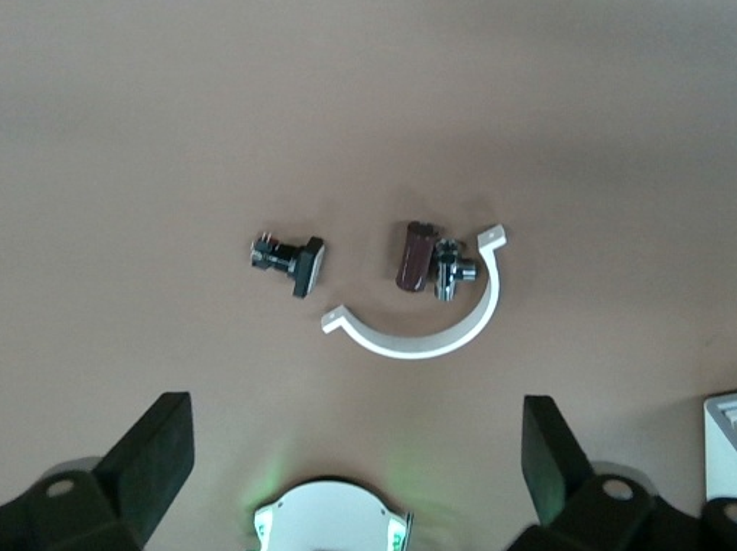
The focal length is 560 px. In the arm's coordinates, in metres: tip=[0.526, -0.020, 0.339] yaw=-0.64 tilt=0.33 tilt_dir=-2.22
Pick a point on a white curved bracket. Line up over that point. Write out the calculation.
White curved bracket: pixel (438, 344)
Going straight down, the gripper lands at: (380, 123)
Gap right in the picture: about 0.053 m
Gap up in the picture: about -0.226 m
Picture right, in the arm's axes = (cos(yaw), sin(yaw)) = (cos(-0.64), sin(-0.64)) = (0.802, -0.597)
Picture up, in the arm's axes = (-sin(yaw), cos(yaw)) = (0.597, 0.802)
Move = gap right * picture right + gap up * picture up = 0.053 * (0.802, -0.597) + (-0.226) * (0.597, 0.802) = (-0.092, -0.213) m
Goal = tip + move = (0.526, -0.020) + (-0.092, -0.213) = (0.434, -0.233) m
Length of the move = sqrt((-0.092)^2 + (-0.213)^2) = 0.232 m
Lined up to begin with (within 0.02 m)? 0.232 >= 0.02, so no
